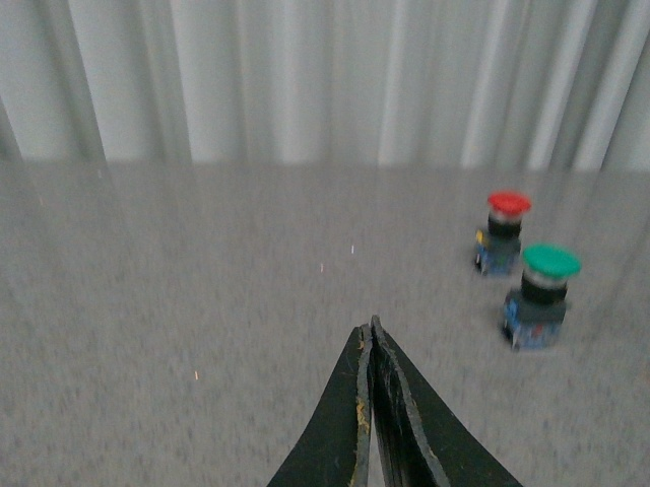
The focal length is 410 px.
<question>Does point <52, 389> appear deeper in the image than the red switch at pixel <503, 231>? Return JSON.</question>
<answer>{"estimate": false}</answer>
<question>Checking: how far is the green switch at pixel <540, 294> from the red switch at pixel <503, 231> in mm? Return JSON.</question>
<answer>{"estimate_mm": 102}</answer>
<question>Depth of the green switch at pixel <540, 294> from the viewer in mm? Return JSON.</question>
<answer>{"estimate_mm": 286}</answer>
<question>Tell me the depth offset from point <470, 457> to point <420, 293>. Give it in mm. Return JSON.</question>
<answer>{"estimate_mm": 309}</answer>
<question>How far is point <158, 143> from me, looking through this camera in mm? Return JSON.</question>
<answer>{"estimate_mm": 714}</answer>
